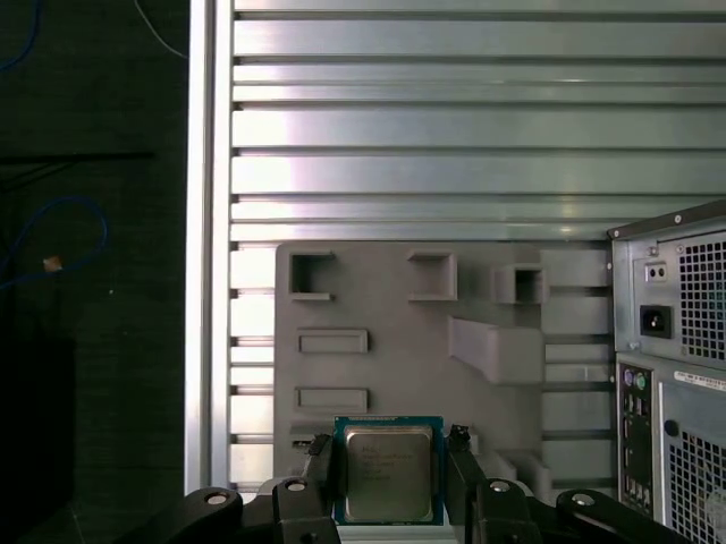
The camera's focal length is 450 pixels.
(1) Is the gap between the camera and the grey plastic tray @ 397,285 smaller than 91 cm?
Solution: yes
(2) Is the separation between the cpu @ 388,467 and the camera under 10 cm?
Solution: no
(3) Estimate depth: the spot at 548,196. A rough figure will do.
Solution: approximately 38 cm
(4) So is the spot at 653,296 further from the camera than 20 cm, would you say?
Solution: yes
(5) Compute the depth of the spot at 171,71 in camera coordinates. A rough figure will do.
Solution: approximately 126 cm
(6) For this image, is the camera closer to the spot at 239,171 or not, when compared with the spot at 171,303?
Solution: yes
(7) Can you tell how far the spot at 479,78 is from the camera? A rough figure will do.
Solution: approximately 38 cm
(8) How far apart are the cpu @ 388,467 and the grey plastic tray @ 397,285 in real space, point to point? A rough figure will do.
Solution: approximately 23 cm
